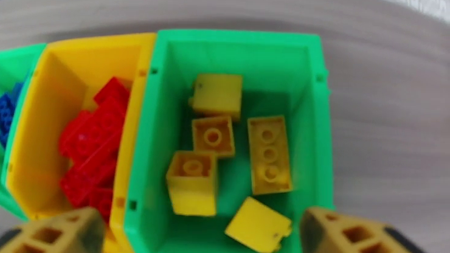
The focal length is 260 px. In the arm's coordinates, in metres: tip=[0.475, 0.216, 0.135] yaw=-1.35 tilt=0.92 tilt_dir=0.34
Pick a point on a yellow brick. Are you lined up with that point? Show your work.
Yellow brick: pixel (258, 227)
Spot straight below the gripper: (229, 219)
Gap right in the image ≈ 0.020 m
Gap up in the image ≈ -0.007 m
Image right, in the arm's axes = (cos(yaw), sin(yaw)) = (cos(-1.35), sin(-1.35)) = (0.219, -0.976)
Image up, in the arm's axes = (-sin(yaw), cos(yaw)) = (0.976, 0.219)
Move = gap right * image right + gap up * image up = 0.020 * (0.219, -0.976) + (-0.007) * (0.976, 0.219) = (-0.002, -0.021) m
Target = tip + move = (0.475, 0.216) + (-0.002, -0.021) = (0.473, 0.195) m
Length of the move = sqrt((-0.002)^2 + (-0.021)^2) = 0.021 m
Lined up (within 0.02 m)? 0.021 >= 0.02, so no
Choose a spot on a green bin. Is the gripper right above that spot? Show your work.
Green bin: pixel (281, 66)
Spot straight below the gripper: (229, 219)
Gap right in the image ≈ 0.046 m
Gap up in the image ≈ 0.111 m
Image right, in the arm's axes = (cos(yaw), sin(yaw)) = (cos(-1.35), sin(-1.35)) = (0.219, -0.976)
Image up, in the arm's axes = (-sin(yaw), cos(yaw)) = (0.976, 0.219)
Move = gap right * image right + gap up * image up = 0.046 * (0.219, -0.976) + 0.111 * (0.976, 0.219) = (0.118, -0.021) m
Target = tip + move = (0.475, 0.216) + (0.118, -0.021) = (0.593, 0.195) m
Length of the move = sqrt(0.118^2 + (-0.021)^2) = 0.120 m
Lined up (within 0.02 m)? 0.120 >= 0.02, so no
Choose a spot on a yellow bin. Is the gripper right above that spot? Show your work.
Yellow bin: pixel (73, 69)
Spot straight below the gripper: (229, 219)
Gap right in the image ≈ -0.149 m
Gap up in the image ≈ 0.135 m
Image right, in the arm's axes = (cos(yaw), sin(yaw)) = (cos(-1.35), sin(-1.35)) = (0.219, -0.976)
Image up, in the arm's axes = (-sin(yaw), cos(yaw)) = (0.976, 0.219)
Move = gap right * image right + gap up * image up = -0.149 * (0.219, -0.976) + 0.135 * (0.976, 0.219) = (0.099, 0.175) m
Target = tip + move = (0.475, 0.216) + (0.099, 0.175) = (0.574, 0.391) m
Length of the move = sqrt(0.099^2 + 0.175^2) = 0.201 m
Lined up (within 0.02 m)? 0.201 >= 0.02, so no
